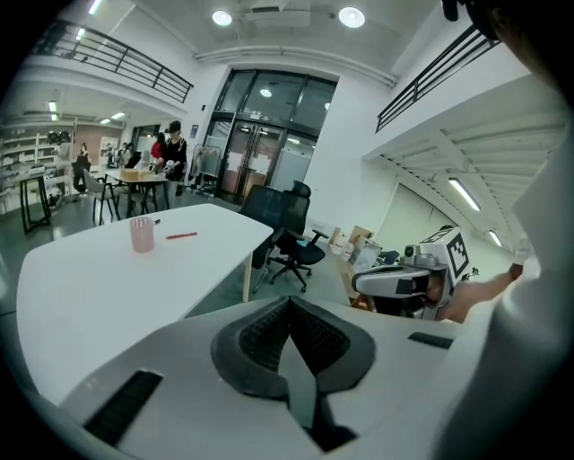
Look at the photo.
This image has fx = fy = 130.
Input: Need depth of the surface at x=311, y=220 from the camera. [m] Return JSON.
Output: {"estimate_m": 3.568}
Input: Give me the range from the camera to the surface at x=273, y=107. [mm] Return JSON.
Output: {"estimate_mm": 3241}
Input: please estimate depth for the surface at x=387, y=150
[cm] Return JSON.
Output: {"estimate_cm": 202.8}
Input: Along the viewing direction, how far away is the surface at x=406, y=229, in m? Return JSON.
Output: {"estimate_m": 3.168}
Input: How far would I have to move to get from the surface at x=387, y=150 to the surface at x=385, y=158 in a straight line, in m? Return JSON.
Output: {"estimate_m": 1.030}
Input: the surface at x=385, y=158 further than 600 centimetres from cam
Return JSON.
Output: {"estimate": false}
